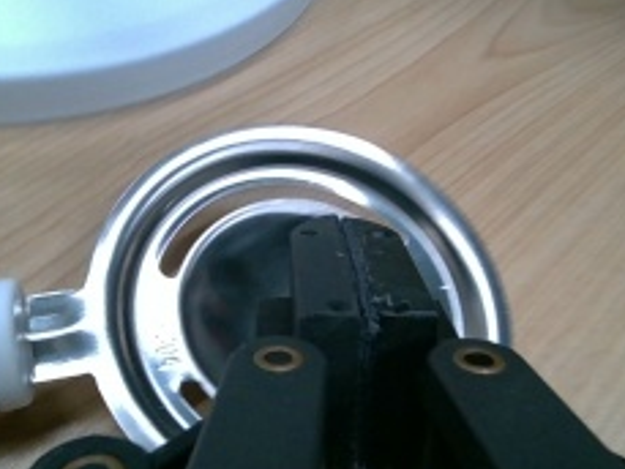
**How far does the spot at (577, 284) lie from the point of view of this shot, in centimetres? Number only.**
13.6

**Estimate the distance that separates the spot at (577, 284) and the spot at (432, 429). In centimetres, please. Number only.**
7.9

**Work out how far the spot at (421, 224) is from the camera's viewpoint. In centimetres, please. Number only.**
11.4

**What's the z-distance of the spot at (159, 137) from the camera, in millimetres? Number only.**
129

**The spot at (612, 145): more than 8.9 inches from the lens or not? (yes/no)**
no

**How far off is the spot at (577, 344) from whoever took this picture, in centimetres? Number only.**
12.7

